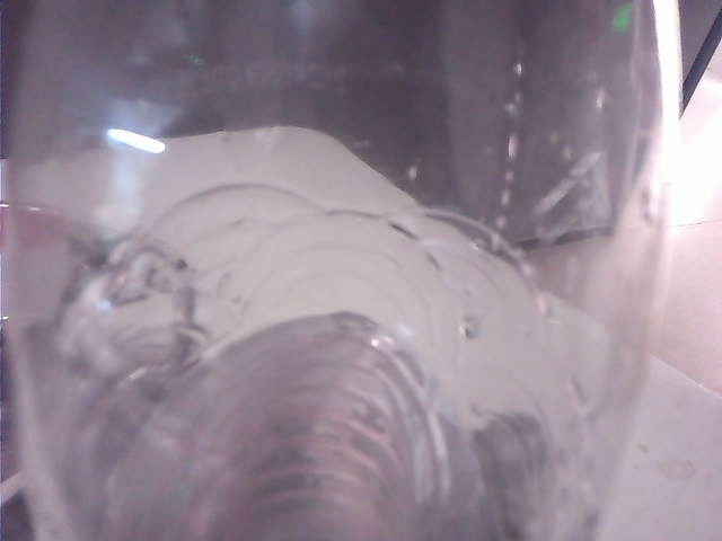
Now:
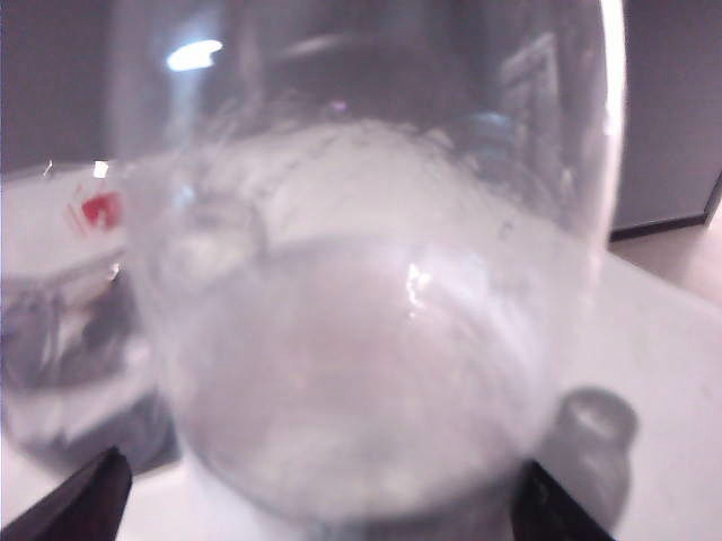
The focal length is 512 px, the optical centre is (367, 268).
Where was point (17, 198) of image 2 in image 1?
out of view
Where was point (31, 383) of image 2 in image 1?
out of view
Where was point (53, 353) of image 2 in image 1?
out of view
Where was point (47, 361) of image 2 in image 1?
out of view
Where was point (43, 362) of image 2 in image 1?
out of view
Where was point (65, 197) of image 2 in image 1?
out of view
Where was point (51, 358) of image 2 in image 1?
out of view
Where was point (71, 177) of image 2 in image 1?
out of view
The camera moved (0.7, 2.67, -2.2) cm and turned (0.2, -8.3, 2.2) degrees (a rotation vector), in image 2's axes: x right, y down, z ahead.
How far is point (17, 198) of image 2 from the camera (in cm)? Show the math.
In image 1: out of view, so can't triangulate
Depth ≈ 38.8 cm
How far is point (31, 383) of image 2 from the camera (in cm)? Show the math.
In image 1: out of view, so can't triangulate
Depth ≈ 24.0 cm
